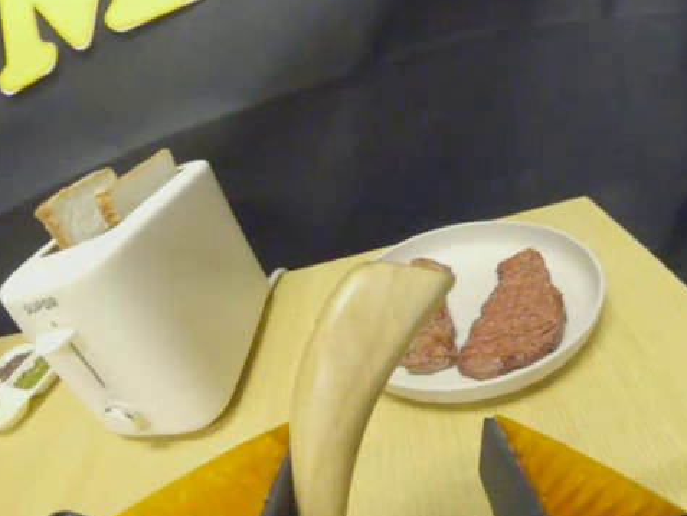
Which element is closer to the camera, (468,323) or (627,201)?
(468,323)

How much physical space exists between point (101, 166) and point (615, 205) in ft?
2.420

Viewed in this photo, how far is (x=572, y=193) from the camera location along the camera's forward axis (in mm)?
589

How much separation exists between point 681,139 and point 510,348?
52.2cm

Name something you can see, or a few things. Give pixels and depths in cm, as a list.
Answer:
- wooden spoon (343, 440): 11.1 cm
- white toaster (137, 310): 28.6 cm

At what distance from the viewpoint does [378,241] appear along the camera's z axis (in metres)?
0.637

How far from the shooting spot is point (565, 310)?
0.309 meters

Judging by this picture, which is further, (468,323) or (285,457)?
(468,323)

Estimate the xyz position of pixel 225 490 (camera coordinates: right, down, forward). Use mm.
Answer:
(-31, 67, 103)

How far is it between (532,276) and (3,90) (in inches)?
29.30

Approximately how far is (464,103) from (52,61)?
57.0 centimetres

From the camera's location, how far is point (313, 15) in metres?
0.485

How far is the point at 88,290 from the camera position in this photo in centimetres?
26.3

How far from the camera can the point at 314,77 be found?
1.725 ft

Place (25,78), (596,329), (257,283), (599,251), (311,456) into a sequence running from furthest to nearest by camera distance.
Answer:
(25,78)
(257,283)
(599,251)
(596,329)
(311,456)

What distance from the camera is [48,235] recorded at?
2.038 feet

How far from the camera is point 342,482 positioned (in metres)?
0.110

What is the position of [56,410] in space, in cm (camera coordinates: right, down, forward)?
(-30.1, 17.9, 39.3)
